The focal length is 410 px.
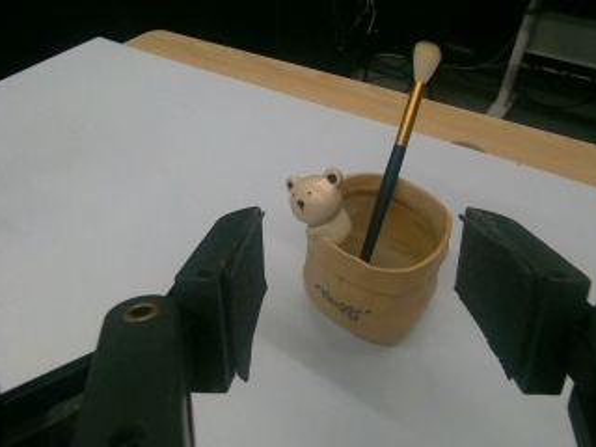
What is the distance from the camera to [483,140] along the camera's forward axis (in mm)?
409

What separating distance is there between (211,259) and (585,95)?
6.815 feet

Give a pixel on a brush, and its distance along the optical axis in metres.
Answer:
(399, 140), 0.221 metres

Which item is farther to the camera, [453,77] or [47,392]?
[453,77]

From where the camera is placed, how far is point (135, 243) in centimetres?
32.3

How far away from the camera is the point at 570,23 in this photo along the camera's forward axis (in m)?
1.235

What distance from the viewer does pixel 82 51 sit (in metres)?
0.571

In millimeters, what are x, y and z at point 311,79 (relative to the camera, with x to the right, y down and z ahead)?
(18, -184, 515)

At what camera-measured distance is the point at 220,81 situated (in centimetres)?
49.0

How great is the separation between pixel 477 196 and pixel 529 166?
0.328ft

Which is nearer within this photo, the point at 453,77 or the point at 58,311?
the point at 58,311

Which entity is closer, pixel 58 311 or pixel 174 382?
pixel 174 382

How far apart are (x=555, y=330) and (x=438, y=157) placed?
31.1 centimetres

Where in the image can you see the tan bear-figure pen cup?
(377,267)

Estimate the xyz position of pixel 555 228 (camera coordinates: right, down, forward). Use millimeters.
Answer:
(196, 4, 293)

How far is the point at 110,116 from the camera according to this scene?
452 millimetres

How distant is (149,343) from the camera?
64 millimetres

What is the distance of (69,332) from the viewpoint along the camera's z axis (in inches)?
10.72

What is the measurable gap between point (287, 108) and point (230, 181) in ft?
0.404
